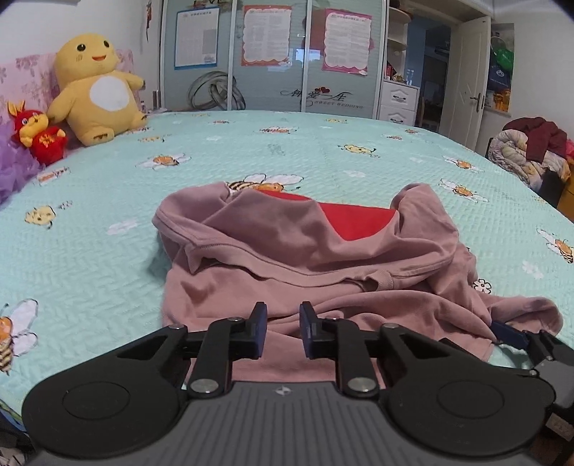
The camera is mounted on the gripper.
camera proximity the surface at 500,337 vs the surface at 384,70 - the surface at 500,337
the surface at 500,337 to the surface at 332,239 dist - 228 millimeters
extra camera distance the surface at 332,239 compared to the surface at 215,360 - 217 millimeters
lens-to-surface at 291,132 distance - 927 millimeters
